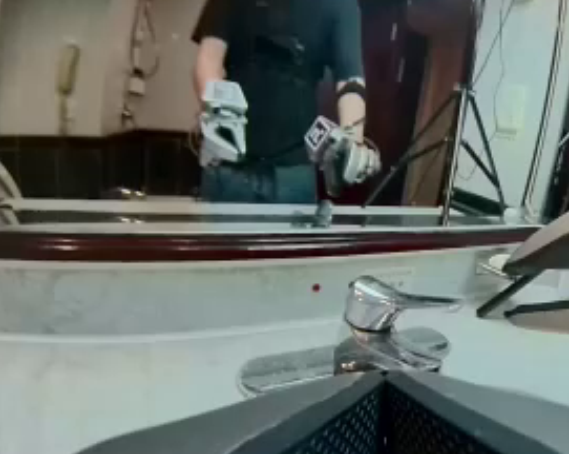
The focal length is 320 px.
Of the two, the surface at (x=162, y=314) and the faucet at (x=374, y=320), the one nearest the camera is the faucet at (x=374, y=320).
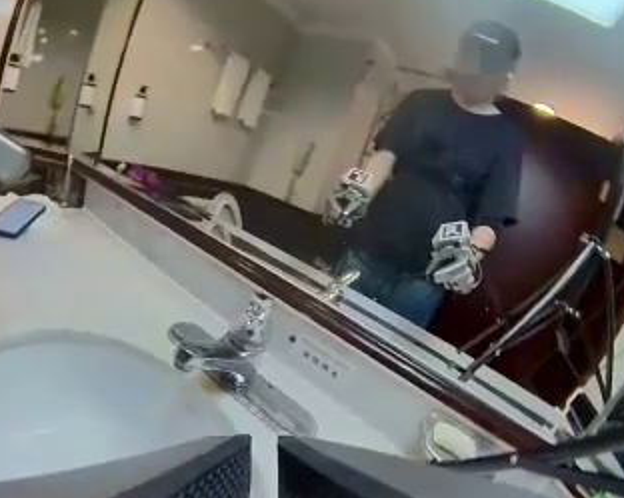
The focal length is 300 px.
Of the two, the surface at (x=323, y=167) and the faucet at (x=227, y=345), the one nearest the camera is the faucet at (x=227, y=345).
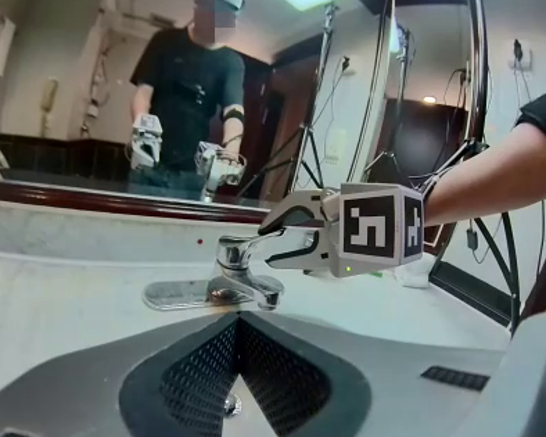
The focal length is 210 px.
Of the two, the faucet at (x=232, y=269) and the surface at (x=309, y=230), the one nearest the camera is the faucet at (x=232, y=269).
